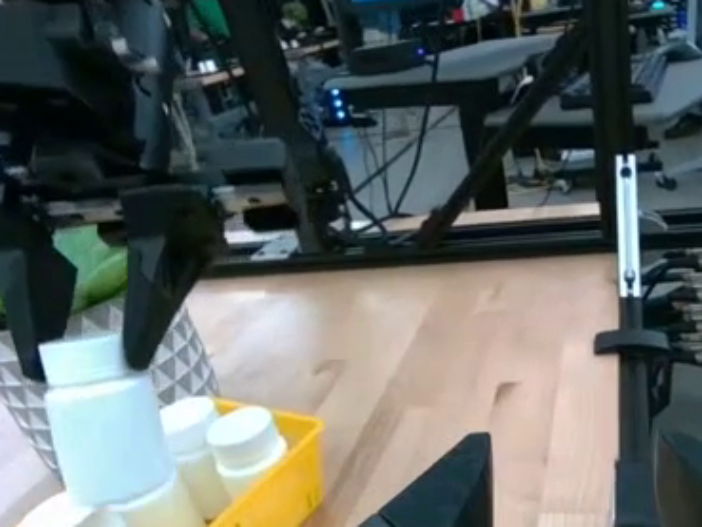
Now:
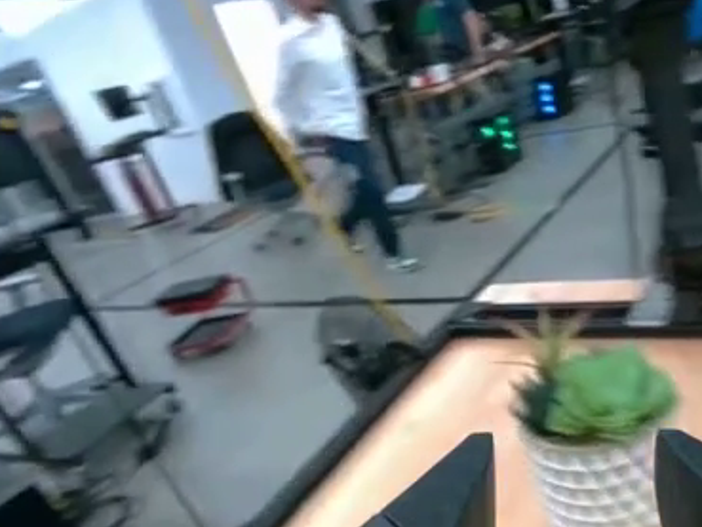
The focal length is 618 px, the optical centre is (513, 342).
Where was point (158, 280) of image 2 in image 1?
out of view
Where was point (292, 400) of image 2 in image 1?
out of view
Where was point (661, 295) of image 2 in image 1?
[294, 233]
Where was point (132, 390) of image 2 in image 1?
out of view
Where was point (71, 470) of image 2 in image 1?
out of view
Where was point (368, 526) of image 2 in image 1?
on the gripper
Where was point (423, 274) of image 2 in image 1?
hidden
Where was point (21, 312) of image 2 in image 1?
out of view
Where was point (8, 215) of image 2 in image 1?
out of view
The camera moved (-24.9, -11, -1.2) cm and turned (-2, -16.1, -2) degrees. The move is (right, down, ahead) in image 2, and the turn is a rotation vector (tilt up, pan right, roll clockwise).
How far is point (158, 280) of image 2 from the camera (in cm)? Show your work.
Same point in image 1: out of view, so can't triangulate
Estimated depth ≈ 404.8 cm
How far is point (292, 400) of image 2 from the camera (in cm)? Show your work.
Same point in image 1: out of view, so can't triangulate
Estimated depth ≈ 259.8 cm
